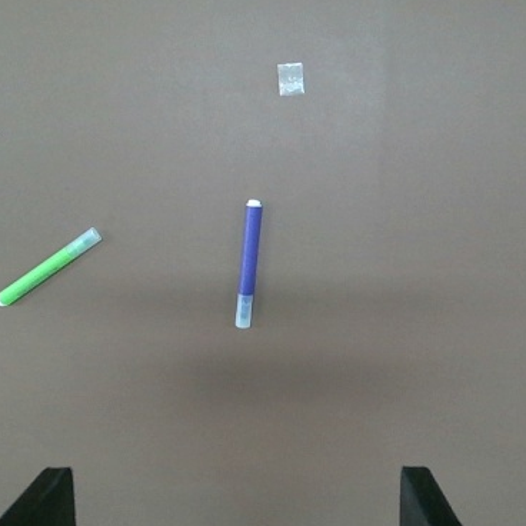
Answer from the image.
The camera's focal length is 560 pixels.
Vertical direction from the gripper axis to the purple pen at x=255, y=207 in wrist view ... up
the purple pen at x=255, y=207 camera range ... 556 mm
